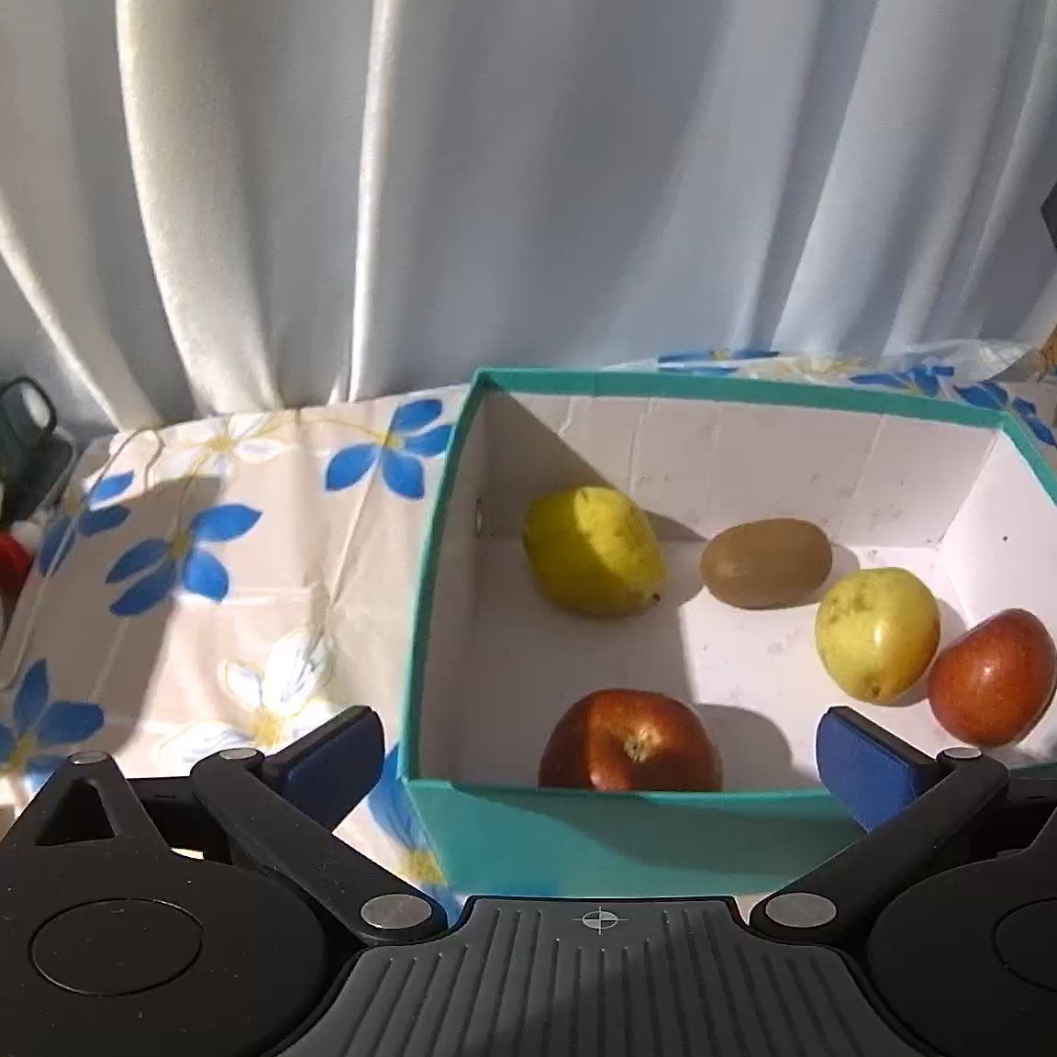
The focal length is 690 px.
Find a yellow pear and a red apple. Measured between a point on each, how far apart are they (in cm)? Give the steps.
Yellow pear: pixel (593, 550), depth ≈ 31.6 cm
Red apple: pixel (613, 741), depth ≈ 23.8 cm
Gap in the image plane ≈ 6.8 cm
Depth gap = 31.6 - 23.8 = 7.8 cm
Distance = √(gap in the image plane² + depth gap²) = √(6.8² + 7.8²) = 10.3 cm
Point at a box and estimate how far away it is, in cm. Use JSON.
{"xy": [940, 489], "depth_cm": 36.7}
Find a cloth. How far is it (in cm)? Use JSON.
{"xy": [184, 178], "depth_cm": 30.8}
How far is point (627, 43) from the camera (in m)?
0.348
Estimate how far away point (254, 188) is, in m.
0.336
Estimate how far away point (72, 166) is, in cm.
29.6
